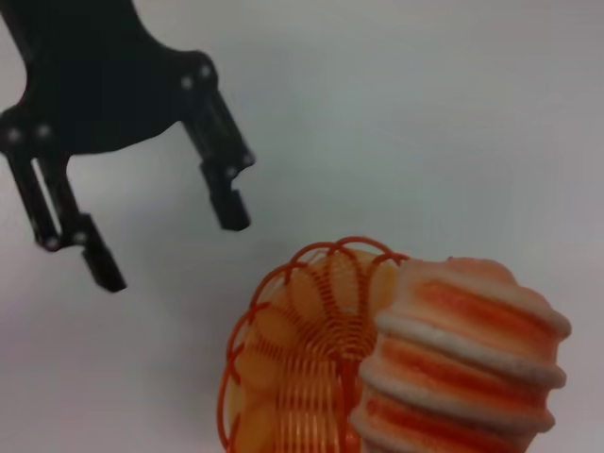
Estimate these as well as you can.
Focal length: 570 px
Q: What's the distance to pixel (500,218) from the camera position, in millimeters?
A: 381
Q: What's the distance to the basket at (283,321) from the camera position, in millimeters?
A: 317
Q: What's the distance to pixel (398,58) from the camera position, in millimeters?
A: 431
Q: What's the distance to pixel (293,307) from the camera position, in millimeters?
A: 320
